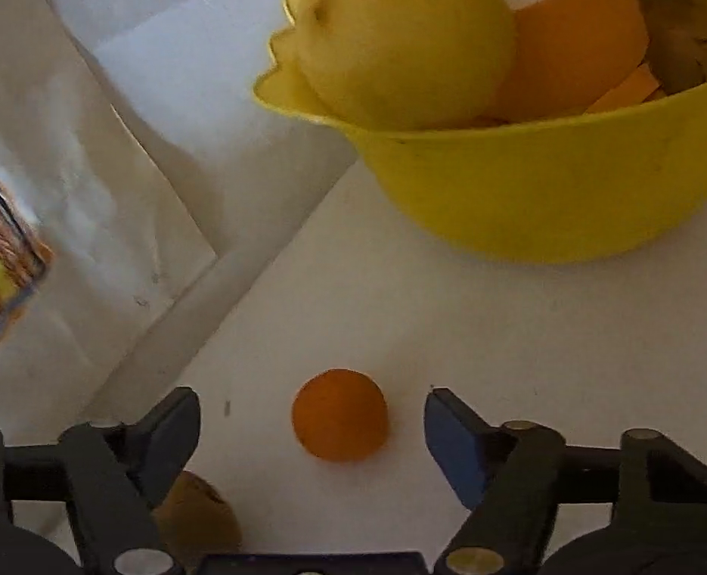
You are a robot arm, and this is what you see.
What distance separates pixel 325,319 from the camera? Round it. 0.24 m
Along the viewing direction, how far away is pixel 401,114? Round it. 0.13 m
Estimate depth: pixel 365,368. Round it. 0.22 m
